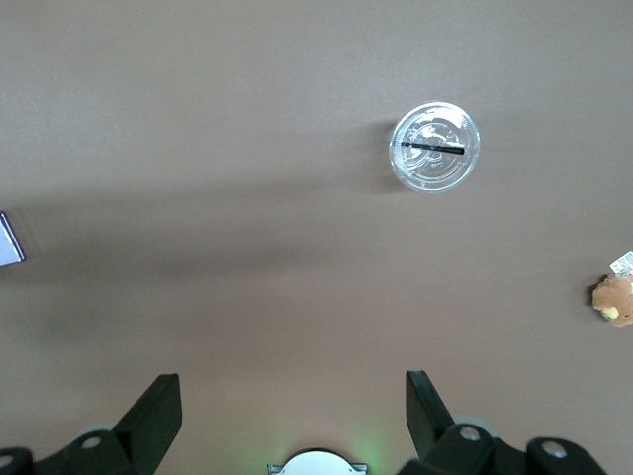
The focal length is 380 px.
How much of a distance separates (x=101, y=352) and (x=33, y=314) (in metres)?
0.131

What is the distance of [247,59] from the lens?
52.8 centimetres

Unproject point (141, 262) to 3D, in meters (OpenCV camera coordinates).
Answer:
(-0.288, 0.038, 0.620)

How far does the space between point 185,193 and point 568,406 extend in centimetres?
74.2

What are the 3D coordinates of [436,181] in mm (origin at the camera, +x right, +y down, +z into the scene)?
(135, -66, 440)

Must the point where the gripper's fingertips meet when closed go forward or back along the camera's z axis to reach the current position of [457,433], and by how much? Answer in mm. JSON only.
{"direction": "back", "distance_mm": 60}

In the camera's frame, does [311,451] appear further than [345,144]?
Yes

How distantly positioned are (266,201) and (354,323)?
247mm

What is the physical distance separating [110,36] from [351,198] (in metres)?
0.407

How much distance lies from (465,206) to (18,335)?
2.584 feet

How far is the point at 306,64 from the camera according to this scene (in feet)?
1.727

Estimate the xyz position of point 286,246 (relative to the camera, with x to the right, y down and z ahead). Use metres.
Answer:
(-0.051, 0.012, 0.603)

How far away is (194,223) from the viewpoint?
59.8 centimetres

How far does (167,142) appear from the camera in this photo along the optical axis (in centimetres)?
56.4

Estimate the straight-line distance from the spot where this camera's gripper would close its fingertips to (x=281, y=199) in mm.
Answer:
437

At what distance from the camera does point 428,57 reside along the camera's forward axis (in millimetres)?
518

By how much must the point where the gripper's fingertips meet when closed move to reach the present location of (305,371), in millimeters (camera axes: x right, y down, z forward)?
(-13, 171, 503)

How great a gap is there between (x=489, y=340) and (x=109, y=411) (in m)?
0.696

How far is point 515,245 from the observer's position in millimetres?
588

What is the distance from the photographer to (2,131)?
567 mm

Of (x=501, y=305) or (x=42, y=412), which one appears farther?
(x=42, y=412)

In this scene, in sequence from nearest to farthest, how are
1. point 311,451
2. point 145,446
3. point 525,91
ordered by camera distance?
point 145,446, point 525,91, point 311,451

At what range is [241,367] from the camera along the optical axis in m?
0.670

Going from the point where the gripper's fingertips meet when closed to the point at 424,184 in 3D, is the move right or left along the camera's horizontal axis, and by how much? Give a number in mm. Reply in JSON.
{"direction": "right", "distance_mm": 133}

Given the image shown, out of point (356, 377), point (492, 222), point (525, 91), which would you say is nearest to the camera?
point (525, 91)

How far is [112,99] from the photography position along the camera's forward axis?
0.549 metres

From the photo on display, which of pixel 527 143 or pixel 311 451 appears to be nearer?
pixel 527 143
